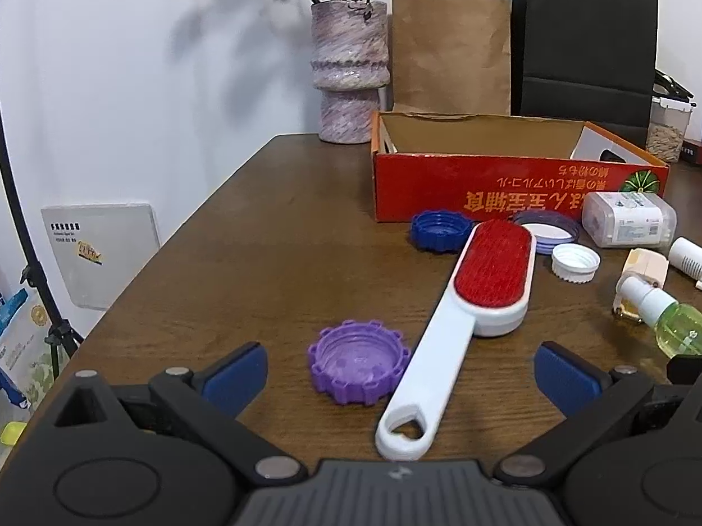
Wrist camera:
Q1. Does the purple cap at column 358, row 362 measure less than 13 centimetres in width? Return a boolean.
A1. true

Q2. The spot occupied by the blue cap at column 440, row 231 is where the purple cap at column 358, row 362 needs to end up; what move in the camera's left/right, up/down and forward/back directions gets it there? Give it in centimetres. Count right and down and forward as positive.
A2. (5.7, -7.5, 14.7)

